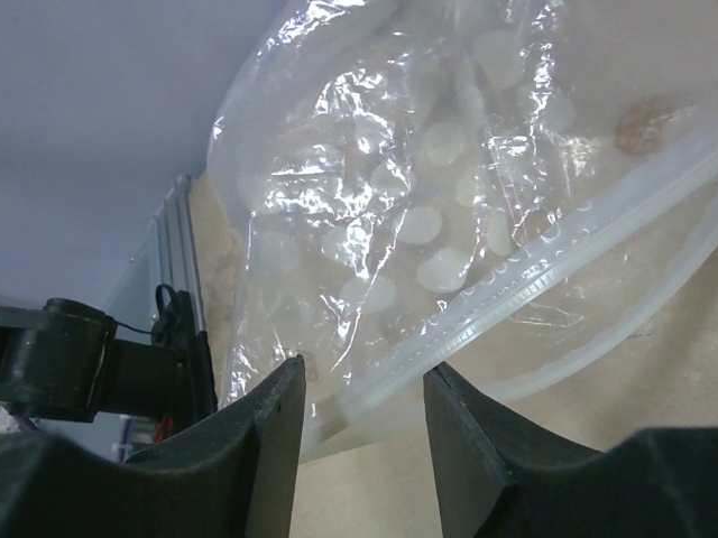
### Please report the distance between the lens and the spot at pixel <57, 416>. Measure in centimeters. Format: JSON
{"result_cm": 35.4}

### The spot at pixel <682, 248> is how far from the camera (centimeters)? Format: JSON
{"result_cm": 18.3}

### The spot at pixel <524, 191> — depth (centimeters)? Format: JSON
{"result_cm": 23.6}

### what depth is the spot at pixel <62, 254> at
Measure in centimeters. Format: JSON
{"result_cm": 66.4}

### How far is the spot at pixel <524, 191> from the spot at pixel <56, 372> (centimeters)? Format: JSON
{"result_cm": 34.0}

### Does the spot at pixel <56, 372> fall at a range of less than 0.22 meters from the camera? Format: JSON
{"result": false}

